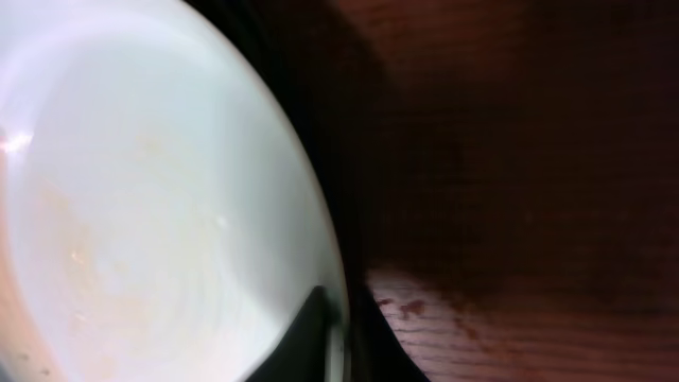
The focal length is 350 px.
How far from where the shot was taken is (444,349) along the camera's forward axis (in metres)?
0.095

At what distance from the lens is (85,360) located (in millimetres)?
138

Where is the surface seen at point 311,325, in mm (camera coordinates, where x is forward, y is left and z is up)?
(72, 5, -29)

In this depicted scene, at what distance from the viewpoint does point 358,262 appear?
98 mm

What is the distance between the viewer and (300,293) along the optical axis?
0.103 metres

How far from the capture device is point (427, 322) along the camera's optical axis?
3.74 inches

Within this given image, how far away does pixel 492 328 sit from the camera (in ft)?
0.295

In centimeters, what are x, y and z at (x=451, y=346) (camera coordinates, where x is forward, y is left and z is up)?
(9.4, -3.2, -4.3)

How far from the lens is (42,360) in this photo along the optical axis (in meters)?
0.145

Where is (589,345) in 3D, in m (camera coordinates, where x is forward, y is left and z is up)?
(0.083, -0.062, -0.038)

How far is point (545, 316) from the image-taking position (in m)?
0.086

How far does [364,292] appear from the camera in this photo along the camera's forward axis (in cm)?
9.8
